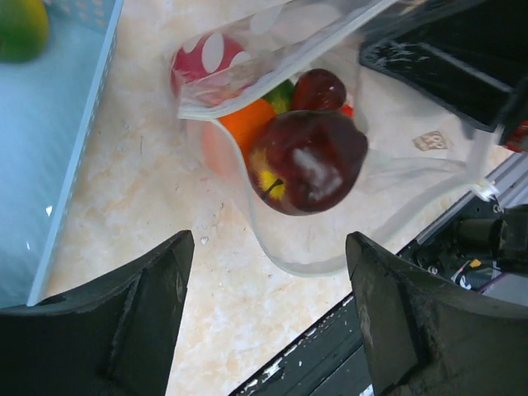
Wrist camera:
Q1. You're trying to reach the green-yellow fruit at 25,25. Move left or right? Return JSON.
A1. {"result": "left"}

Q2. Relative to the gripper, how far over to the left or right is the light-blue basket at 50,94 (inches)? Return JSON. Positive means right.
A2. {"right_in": -8}

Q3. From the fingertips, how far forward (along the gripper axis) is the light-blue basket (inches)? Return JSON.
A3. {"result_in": 7}

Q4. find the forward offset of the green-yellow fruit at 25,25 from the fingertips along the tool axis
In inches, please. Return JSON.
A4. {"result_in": 7}

